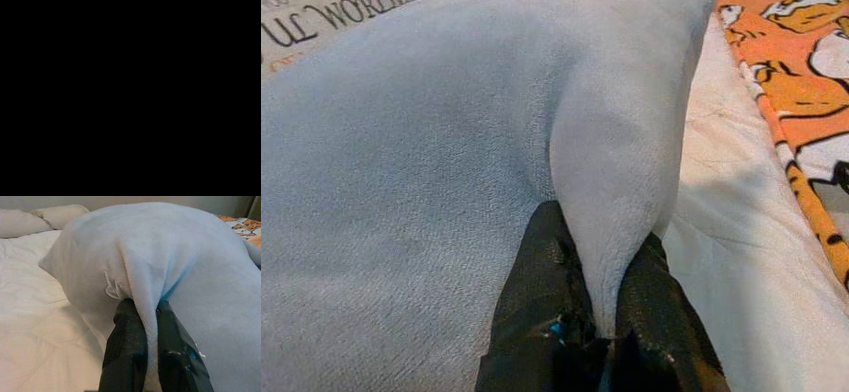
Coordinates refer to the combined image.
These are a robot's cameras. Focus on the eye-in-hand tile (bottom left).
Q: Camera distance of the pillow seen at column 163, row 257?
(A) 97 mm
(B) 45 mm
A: A
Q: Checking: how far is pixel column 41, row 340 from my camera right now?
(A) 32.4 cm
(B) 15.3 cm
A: A
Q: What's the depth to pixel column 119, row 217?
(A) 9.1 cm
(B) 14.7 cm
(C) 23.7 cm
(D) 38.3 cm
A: B
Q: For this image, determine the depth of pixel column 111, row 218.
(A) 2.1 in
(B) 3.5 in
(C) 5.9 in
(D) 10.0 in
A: C
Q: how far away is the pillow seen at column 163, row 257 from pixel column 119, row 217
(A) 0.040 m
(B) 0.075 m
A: B
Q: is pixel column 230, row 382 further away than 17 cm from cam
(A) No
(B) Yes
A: A
